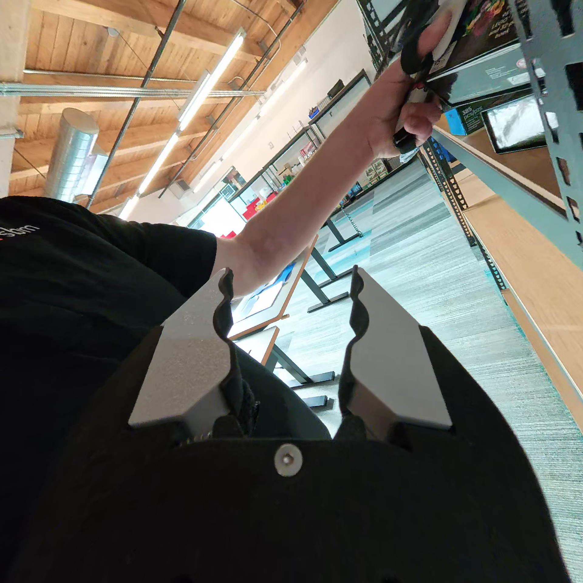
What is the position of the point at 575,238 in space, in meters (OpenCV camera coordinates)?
(0.216, -0.041, 0.186)

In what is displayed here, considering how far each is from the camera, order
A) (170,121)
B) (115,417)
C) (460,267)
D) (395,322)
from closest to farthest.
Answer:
(115,417) < (395,322) < (460,267) < (170,121)

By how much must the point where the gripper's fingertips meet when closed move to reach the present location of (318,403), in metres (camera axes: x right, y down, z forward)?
(0.193, 0.822, 1.608)

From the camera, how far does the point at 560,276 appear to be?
67.7cm

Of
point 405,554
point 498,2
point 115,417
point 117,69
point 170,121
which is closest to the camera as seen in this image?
point 405,554

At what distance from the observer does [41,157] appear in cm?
287.8

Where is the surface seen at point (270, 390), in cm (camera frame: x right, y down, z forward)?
(-2.5, 12.1, 29.8)

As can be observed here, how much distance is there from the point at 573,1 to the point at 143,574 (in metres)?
0.202

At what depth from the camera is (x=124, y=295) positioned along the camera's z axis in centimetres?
26.1

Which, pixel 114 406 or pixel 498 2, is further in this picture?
pixel 498 2

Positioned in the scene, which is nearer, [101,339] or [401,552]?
[401,552]

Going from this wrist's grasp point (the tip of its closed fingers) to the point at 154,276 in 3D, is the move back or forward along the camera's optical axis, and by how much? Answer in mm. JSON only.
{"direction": "forward", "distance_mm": 156}

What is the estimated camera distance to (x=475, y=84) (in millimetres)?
260

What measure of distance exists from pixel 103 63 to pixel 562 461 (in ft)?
15.583

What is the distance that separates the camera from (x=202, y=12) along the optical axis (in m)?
3.114

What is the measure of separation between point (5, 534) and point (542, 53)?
37.4 cm

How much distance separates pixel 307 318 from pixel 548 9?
2.814 metres

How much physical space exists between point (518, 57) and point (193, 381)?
1.139ft

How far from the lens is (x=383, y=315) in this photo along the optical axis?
9.5 cm

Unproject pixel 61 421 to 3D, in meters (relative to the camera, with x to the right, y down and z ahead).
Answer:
(-0.159, 0.090, 0.169)

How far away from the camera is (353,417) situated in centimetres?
6.1

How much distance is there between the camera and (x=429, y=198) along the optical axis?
123.63 inches

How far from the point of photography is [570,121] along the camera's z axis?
4.70 inches

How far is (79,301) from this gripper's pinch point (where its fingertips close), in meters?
0.216

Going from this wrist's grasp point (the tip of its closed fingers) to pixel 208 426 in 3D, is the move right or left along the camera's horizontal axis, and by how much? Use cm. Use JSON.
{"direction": "left", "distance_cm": 2.3}

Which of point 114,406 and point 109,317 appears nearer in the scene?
point 114,406

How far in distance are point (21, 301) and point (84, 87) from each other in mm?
2900
